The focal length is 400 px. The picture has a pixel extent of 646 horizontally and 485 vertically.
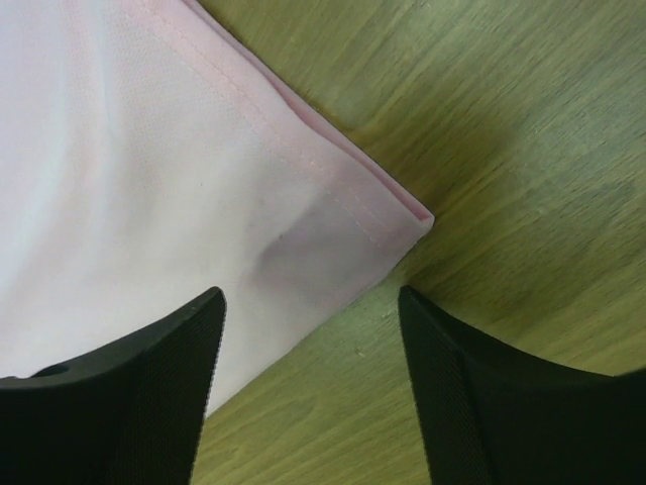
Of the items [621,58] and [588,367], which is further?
[588,367]

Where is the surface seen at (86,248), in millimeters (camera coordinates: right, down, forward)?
(-117, 2, 191)

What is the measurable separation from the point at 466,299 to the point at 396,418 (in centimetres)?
6.8

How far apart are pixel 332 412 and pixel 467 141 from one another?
0.133m

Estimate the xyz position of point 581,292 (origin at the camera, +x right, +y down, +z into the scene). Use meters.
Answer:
(0.086, 0.016, 0.131)

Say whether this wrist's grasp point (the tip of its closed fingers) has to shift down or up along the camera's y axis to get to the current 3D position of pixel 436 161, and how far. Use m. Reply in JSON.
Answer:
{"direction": "up", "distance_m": 0.047}

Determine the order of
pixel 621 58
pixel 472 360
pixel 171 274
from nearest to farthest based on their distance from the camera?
pixel 472 360 < pixel 621 58 < pixel 171 274

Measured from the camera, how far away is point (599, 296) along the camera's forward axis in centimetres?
13.0

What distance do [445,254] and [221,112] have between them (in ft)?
0.314

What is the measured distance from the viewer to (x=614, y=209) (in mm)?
119

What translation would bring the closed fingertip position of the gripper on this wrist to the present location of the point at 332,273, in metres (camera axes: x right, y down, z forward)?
(0.009, -0.008, 0.007)

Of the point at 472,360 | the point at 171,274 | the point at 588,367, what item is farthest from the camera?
the point at 171,274

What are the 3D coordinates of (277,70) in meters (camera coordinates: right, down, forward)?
(-0.017, -0.059, 0.134)

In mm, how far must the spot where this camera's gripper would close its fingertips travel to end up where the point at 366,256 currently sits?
26

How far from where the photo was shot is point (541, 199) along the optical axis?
12.4cm

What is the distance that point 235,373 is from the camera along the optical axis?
0.193 meters

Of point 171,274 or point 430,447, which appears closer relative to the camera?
point 430,447

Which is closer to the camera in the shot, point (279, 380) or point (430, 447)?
point (430, 447)

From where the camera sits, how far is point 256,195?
153 millimetres

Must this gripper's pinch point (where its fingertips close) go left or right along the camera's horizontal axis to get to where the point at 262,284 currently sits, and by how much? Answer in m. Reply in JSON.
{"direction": "left", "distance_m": 0.021}

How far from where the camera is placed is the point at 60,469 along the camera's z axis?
0.062 m

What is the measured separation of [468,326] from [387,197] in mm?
55

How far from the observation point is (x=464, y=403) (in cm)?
7.9

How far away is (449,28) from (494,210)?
0.057m

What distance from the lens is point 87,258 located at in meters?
0.194

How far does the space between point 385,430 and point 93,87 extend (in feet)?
0.627

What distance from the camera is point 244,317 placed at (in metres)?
0.178
